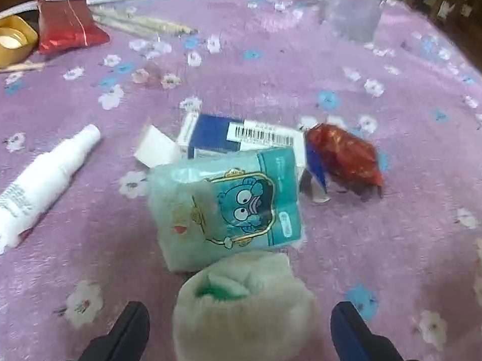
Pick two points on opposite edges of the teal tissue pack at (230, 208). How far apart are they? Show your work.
True size ≈ 7.6 cm
Edges: (155, 220), (297, 199)
Size in the image = √((297 - 155)² + (220 - 199)²) = 144 px
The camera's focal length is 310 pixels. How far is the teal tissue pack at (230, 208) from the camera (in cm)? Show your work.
Depth = focal length × true size / size in the image = 310 × 7.6 / 144 = 16.4 cm
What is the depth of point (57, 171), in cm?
16.9
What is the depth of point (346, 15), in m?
0.34
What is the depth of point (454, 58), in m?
0.40
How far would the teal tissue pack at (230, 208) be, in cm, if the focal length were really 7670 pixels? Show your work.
Depth = focal length × true size / size in the image = 7670 × 7.6 / 144 = 404.8 cm
